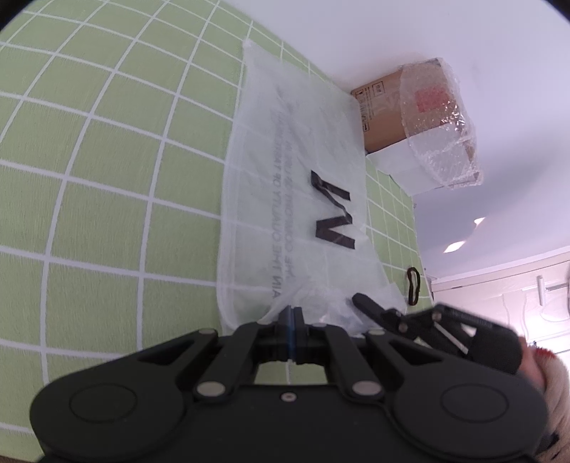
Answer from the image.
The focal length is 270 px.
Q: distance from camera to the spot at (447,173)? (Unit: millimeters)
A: 363 mm.
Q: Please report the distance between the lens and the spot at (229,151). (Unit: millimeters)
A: Approximately 173 mm.
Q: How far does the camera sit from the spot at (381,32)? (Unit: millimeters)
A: The depth is 249 mm.
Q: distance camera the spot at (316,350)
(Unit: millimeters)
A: It's about 96 mm away.
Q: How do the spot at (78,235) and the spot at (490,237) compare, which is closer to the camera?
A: Looks like the spot at (78,235).
